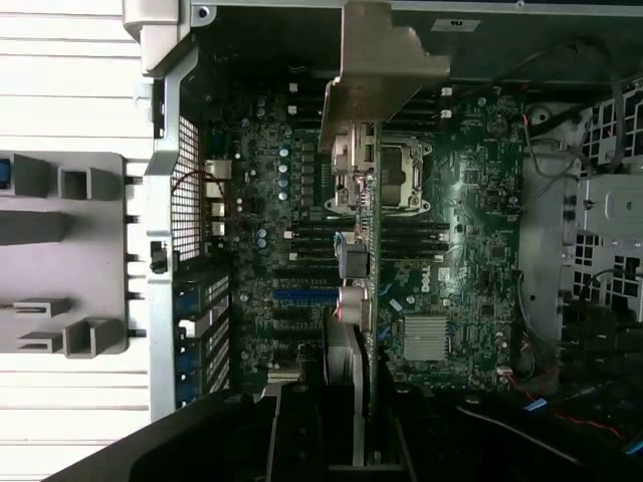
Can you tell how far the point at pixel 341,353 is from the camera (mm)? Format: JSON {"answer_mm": 131}
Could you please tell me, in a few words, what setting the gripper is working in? Over an open computer case
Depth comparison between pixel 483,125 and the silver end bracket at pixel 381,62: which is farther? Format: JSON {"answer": "pixel 483,125"}
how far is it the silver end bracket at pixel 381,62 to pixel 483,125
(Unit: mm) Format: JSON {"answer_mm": 342}
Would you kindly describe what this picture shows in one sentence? A black gripper holds an expansion card with a metal bracket above a green Dell motherboard inside an open computer case.
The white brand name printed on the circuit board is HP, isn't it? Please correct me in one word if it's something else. Dell
